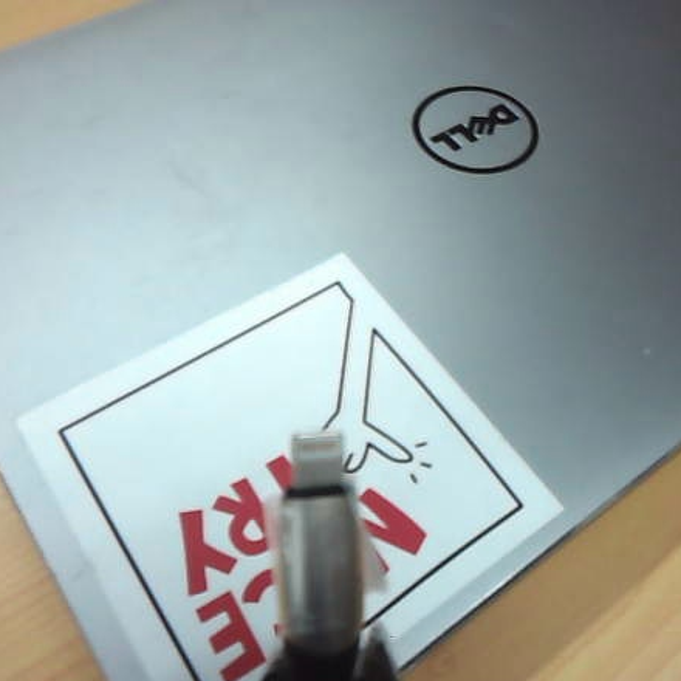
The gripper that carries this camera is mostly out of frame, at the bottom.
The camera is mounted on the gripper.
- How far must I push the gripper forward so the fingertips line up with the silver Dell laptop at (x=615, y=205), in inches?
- ~5.7 in
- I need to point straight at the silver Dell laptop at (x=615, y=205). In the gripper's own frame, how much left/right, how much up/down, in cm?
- 7.1 cm right / 2.1 cm up
